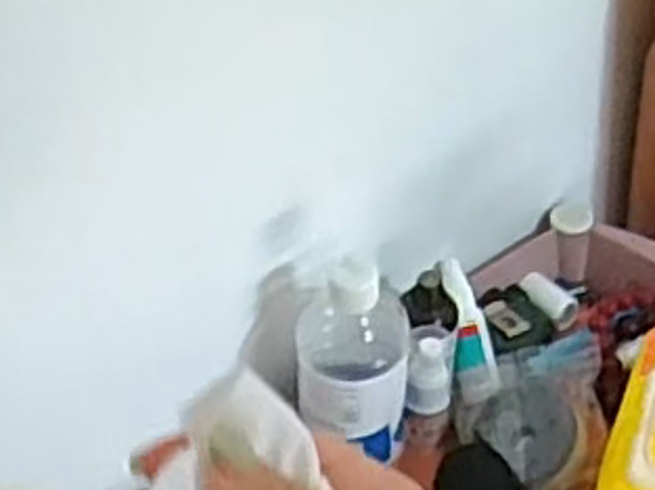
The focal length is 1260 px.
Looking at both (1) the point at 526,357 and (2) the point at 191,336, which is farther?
(1) the point at 526,357

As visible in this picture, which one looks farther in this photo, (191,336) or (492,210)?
(492,210)

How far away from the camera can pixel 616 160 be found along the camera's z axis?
95.2 centimetres

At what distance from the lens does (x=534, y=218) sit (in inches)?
36.91

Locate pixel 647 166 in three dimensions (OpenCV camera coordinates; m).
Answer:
(0.242, -0.059, 0.941)

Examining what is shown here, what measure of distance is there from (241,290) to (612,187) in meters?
0.34

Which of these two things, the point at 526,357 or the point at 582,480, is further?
the point at 526,357

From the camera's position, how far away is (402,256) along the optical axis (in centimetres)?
87.4

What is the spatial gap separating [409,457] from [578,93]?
291mm

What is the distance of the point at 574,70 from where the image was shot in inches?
35.43

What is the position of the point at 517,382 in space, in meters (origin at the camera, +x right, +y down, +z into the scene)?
(0.130, 0.094, 0.858)

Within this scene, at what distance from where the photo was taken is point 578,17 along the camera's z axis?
881 millimetres

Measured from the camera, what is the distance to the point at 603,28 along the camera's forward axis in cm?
88.3

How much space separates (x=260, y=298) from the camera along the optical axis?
78.8cm

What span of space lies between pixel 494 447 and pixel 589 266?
195 millimetres

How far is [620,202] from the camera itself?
0.97 metres

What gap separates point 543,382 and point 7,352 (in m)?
0.35

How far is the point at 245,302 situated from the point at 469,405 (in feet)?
0.62

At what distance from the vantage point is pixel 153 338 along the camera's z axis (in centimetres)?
73.1

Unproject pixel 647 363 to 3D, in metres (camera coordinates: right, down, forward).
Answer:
(0.201, 0.075, 0.784)
